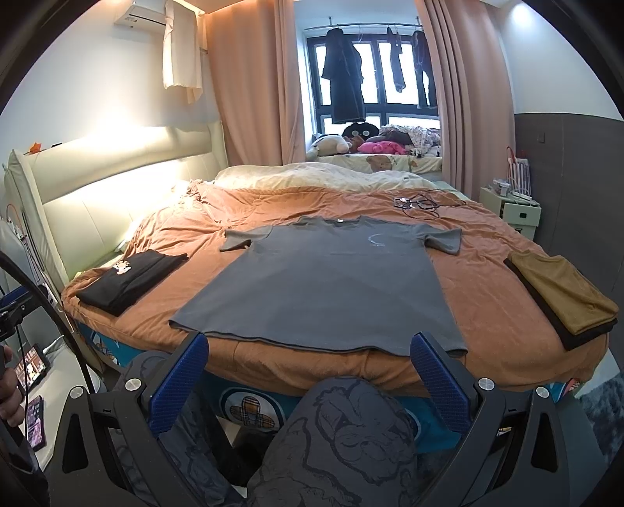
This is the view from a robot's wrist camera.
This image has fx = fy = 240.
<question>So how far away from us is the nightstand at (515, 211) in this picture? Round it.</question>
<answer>About 1.26 m.</answer>
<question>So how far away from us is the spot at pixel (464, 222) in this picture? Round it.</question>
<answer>About 0.73 m.</answer>
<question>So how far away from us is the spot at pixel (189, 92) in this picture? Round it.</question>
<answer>About 1.38 m.</answer>
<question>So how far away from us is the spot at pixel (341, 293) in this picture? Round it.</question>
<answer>About 0.46 m.</answer>
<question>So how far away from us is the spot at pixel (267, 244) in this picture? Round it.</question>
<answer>About 0.70 m.</answer>
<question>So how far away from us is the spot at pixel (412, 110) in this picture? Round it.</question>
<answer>About 2.10 m.</answer>
